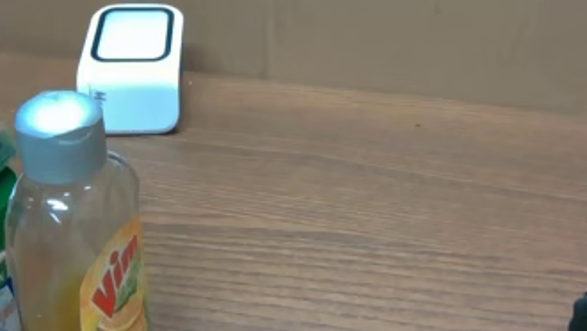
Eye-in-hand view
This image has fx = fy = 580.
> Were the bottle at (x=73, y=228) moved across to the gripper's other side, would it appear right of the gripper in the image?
Yes
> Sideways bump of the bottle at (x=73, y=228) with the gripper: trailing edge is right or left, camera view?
Right
